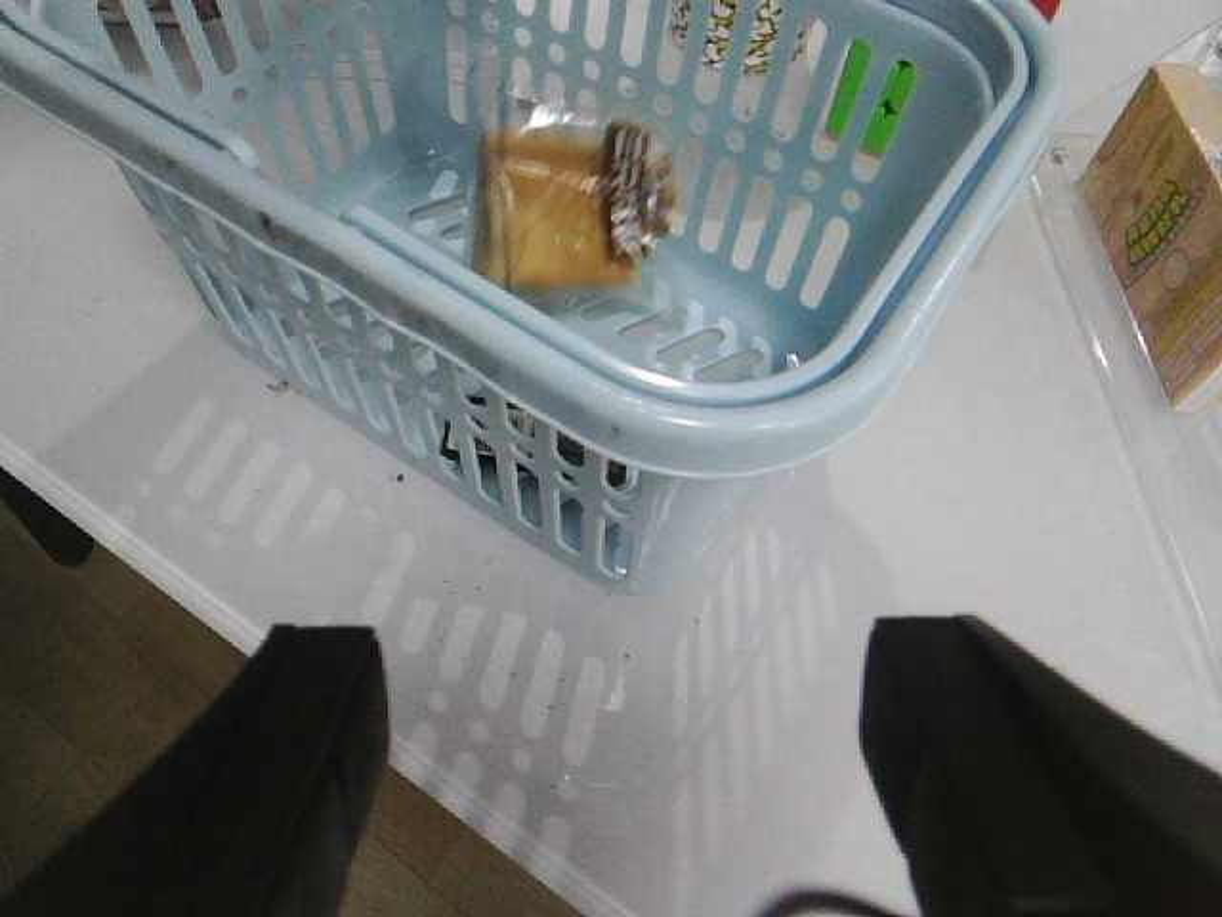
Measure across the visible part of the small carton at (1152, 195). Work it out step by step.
True span: about 14.5 cm
Opposite edges: (1152, 69), (1152, 360)
Span in pixels = 360 - 69 = 291 px
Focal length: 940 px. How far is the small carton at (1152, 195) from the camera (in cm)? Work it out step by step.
Distance = focal length * true span / span in pixels = 940 * 14.5 / 291 = 46.8 cm
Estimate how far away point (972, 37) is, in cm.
32.3
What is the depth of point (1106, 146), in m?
0.508
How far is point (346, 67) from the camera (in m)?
0.460
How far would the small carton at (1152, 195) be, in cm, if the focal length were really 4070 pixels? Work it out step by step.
Distance = focal length * true span / span in pixels = 4070 * 14.5 / 291 = 202.8 cm
